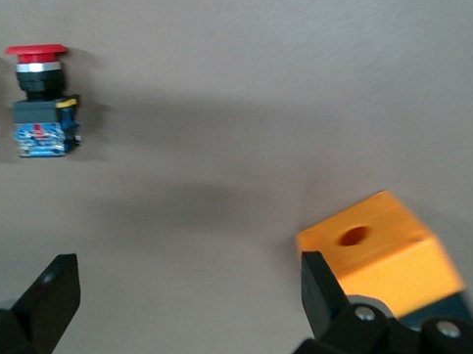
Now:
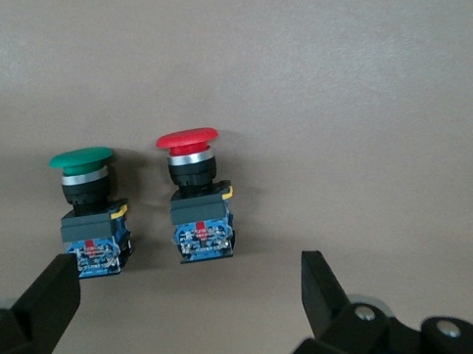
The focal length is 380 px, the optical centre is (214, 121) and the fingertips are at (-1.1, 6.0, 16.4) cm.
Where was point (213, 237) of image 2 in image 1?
[48, 138]
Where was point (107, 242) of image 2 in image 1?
out of view
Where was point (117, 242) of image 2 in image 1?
out of view
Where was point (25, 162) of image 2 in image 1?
out of view
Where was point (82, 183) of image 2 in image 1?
out of view
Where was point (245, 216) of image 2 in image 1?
[91, 128]
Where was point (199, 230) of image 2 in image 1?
[36, 131]
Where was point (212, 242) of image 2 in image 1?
[47, 142]
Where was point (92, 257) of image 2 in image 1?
out of view
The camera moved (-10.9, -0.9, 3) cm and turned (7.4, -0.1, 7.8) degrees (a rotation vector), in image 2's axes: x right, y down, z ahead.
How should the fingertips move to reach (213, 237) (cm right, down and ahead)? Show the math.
In image 1: (48, 138)
Lens distortion: small
With the camera's turn undone = (48, 138) rotated by (-7.4, 0.1, -7.8) degrees = (53, 210)
Parallax in x = 53 - 213 = -160 px
Pixels from centre = 53 - 214 = -161 px
Depth = (focal length × move right - pixels from centre × move ahead) / parallax = (380 × (-10.9) - (-161) × 3) / (-160) = (-4142 - (-483)) / (-160) = -3659 / (-160) = 22.9 cm
Right of the camera = (x - centre x) × depth / focal length = (213 - 214) × 22.9 / 380 = -0.1 cm
Down from the camera = (y - centre y) × depth / focal length = (237 - 121) × 22.9 / 380 = 7.0 cm
From the fingertips = (right, down, depth) - fingertips = (-0.1, 7.0, 22.9) - (-1.1, 6.0, 16.4) = (1.0, 1.0, 6.5) cm
Between the fingers? no
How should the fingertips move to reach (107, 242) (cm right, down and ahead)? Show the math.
In image 1: out of view, so can't triangulate
Depth by eye ≈ 23.2 cm
Right of the camera = (x - centre x) × depth / focal length = (107 - 214) × 23.2 / 380 = -6.5 cm
Down from the camera = (y - centre y) × depth / focal length = (242 - 121) × 23.2 / 380 = 7.4 cm
From the fingertips = (right, down, depth) - fingertips = (-6.5, 7.4, 23.2) - (-1.1, 6.0, 16.4) = (-5.4, 1.4, 6.8) cm
Between the fingers? no
